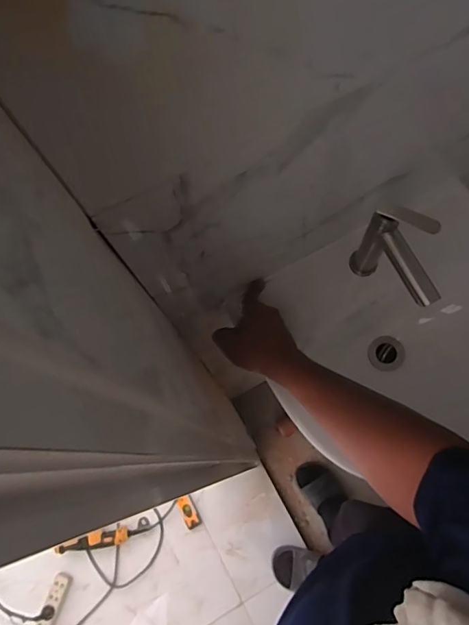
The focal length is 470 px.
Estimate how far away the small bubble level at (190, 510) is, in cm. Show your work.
Edge pixels: (182, 496), (196, 527)
Actual span ~ 9.8 cm
Apparent span = sqrt((196 - 182)**2 + (527 - 496)**2) = 34 px
Depth = focal length * actual span / apparent span = 470 * 9.8 / 34 = 135.5 cm
